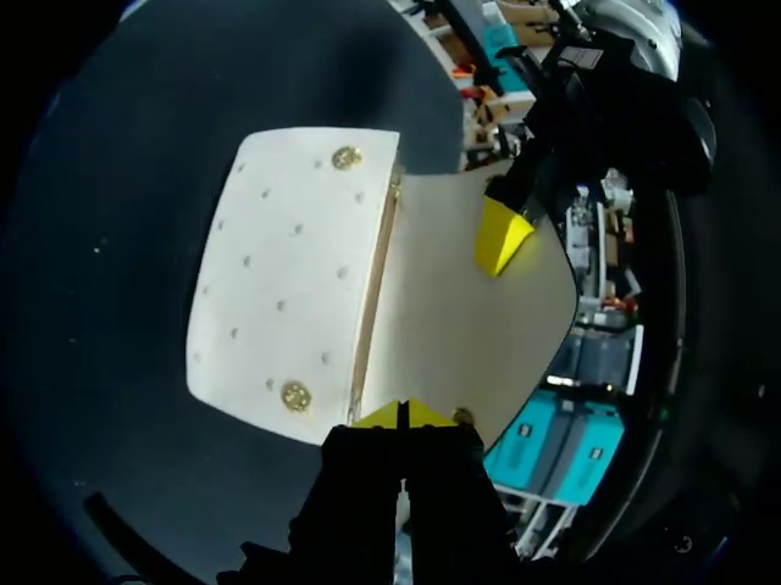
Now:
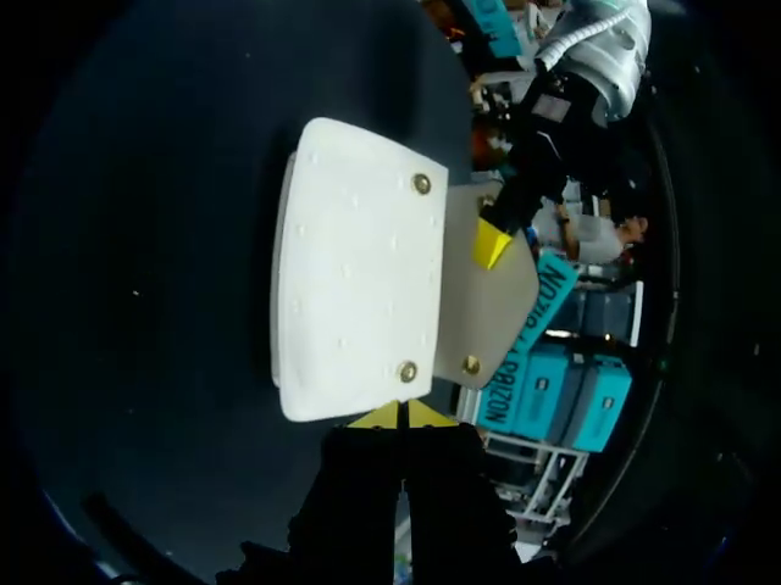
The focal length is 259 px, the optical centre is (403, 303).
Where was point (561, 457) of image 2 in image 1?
[550, 507]
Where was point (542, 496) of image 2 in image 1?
[526, 545]
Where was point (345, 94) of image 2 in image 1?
[304, 109]
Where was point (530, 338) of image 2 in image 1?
hidden
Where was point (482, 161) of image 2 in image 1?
hidden
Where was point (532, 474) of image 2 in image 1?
[518, 522]
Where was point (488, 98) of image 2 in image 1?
[500, 136]
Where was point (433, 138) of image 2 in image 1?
[407, 159]
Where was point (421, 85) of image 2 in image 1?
[399, 107]
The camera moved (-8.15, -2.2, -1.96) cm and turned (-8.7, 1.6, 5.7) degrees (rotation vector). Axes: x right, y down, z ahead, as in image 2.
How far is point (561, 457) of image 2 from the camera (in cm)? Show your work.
Match in image 1: (550, 507)
Lens distortion: too large to triangulate
Depth ≈ 221.0 cm
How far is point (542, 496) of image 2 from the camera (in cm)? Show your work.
Match in image 1: (526, 545)
Lens distortion: too large to triangulate
Depth ≈ 222.5 cm
